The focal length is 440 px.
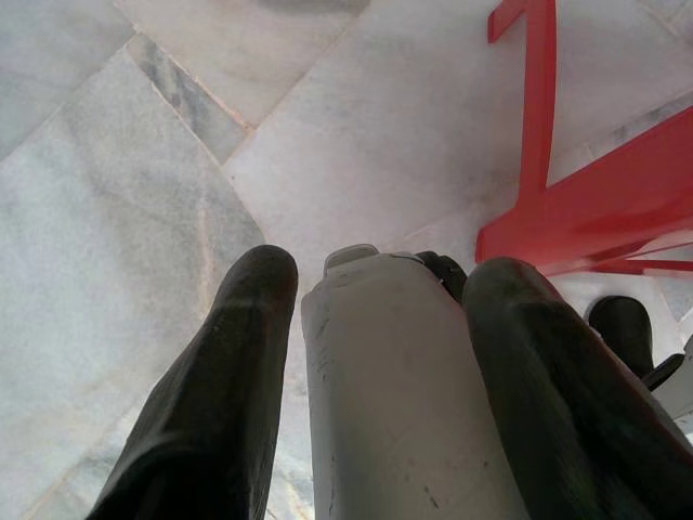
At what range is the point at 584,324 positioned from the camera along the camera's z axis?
0.071 metres

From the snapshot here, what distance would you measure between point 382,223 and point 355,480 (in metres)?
0.451

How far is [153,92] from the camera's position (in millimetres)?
553

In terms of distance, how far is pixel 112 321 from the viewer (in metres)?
0.548

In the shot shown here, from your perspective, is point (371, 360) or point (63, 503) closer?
point (371, 360)

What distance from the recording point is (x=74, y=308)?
54.9 cm

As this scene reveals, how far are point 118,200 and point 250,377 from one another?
0.571 meters

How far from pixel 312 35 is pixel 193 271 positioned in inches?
13.10

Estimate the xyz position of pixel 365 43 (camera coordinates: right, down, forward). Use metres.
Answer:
(0.017, -0.259, 0.538)

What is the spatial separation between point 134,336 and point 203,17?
413 millimetres

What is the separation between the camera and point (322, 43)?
540 mm

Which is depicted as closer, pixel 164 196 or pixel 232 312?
pixel 232 312

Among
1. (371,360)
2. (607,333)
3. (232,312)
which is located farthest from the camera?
(607,333)

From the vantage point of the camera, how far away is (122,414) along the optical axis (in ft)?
1.750

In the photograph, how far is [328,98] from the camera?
1.767ft

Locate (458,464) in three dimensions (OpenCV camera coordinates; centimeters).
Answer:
(2.1, 4.1, 8.5)

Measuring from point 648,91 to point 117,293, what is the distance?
0.706m

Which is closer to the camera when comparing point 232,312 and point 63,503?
point 232,312

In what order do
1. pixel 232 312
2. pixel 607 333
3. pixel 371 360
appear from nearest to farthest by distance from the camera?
pixel 232 312 < pixel 371 360 < pixel 607 333

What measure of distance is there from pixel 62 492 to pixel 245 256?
0.608 meters

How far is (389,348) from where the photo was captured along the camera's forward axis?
116 mm

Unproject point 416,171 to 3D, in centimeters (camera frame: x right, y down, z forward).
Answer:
(7.9, -10.0, 53.2)

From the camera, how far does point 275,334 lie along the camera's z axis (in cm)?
7.5
